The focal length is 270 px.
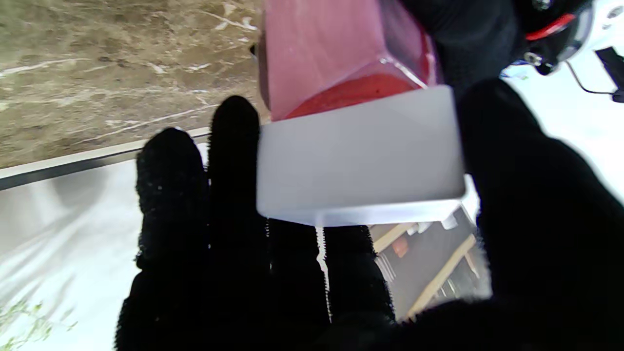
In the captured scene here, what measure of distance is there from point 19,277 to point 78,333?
126 millimetres

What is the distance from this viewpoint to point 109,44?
0.261 metres

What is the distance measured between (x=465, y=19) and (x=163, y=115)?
0.438 m

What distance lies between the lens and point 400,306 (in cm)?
71.3

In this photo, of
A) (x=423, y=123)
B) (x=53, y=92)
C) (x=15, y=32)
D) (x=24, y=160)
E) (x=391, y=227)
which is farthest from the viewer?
(x=391, y=227)

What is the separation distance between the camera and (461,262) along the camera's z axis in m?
0.899

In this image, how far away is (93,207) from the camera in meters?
0.479

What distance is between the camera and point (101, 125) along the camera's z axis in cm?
38.2

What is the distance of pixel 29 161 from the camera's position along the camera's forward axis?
38.9 centimetres

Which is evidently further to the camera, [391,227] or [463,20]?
[391,227]

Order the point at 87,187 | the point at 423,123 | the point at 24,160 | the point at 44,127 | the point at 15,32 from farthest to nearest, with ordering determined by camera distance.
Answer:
1. the point at 87,187
2. the point at 24,160
3. the point at 44,127
4. the point at 15,32
5. the point at 423,123

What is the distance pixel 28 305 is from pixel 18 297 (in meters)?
0.019

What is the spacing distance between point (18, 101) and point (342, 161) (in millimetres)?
371

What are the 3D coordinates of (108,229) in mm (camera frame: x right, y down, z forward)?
(-353, 100, 482)

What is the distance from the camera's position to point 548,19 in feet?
0.482

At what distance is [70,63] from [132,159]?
31.0 centimetres

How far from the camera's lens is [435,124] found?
7.8 cm

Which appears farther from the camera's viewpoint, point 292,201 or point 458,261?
point 458,261

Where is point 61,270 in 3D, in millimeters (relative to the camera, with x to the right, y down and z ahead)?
(-397, 159, 431)

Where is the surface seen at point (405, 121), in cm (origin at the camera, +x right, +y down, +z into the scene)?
(3.1, -1.6, 8.1)

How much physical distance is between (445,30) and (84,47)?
31.1 cm

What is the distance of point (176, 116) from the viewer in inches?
17.65

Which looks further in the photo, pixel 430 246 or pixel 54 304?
pixel 430 246
